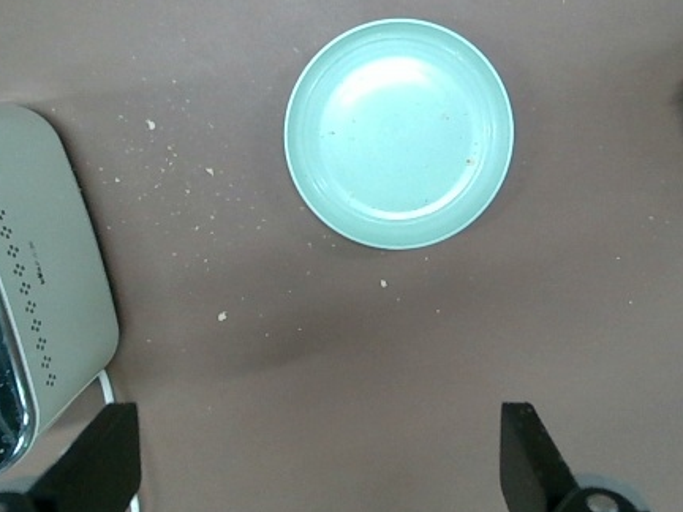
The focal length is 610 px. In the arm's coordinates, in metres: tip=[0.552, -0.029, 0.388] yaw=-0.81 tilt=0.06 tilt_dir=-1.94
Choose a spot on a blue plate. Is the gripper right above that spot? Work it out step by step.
Blue plate: at (399, 120)
Going straight down, the gripper lands at: (337, 191)
Offset right in the image ≈ 0.057 m
Offset up in the image ≈ 0.061 m
Image right, in the arm's axes = (cos(yaw), sin(yaw)) = (cos(-0.81), sin(-0.81)) = (0.689, -0.724)
Image up, in the arm's axes = (-sin(yaw), cos(yaw)) = (0.724, 0.689)
Move = offset right * image right + offset up * image up = 0.057 * (0.689, -0.724) + 0.061 * (0.724, 0.689) = (0.083, 0.001) m
Goal = tip + move = (0.552, -0.029) + (0.083, 0.001) = (0.635, -0.028) m
Length of the move = sqrt(0.083^2 + 0.001^2) = 0.083 m
Lined up (within 0.02 m)? 0.083 >= 0.02, so no
